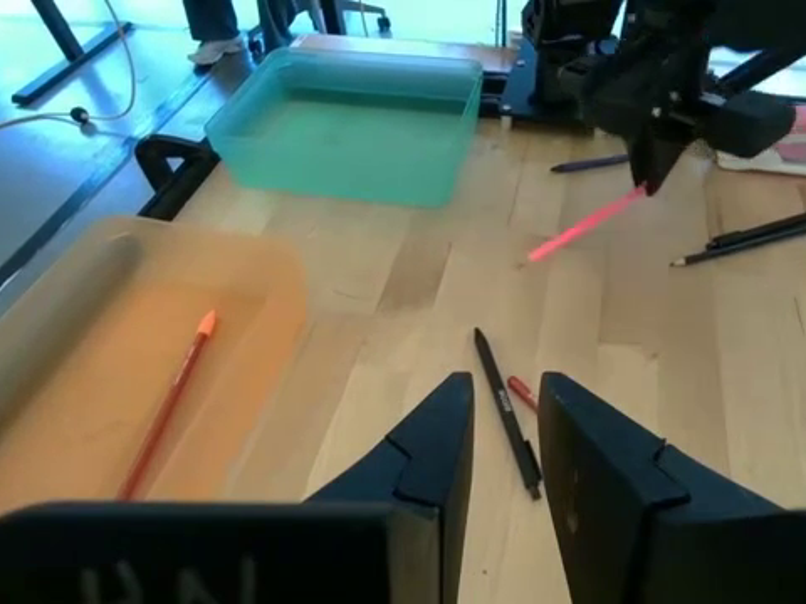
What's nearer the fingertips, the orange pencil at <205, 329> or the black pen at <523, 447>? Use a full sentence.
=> Of the orange pencil at <205, 329> and the black pen at <523, 447>, the one with less distance to the fingertips is the black pen.
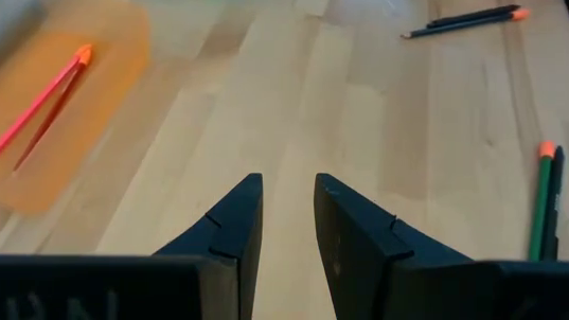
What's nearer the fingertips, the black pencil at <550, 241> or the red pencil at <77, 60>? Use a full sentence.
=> Of the black pencil at <550, 241> and the red pencil at <77, 60>, the one with less distance to the fingertips is the black pencil.
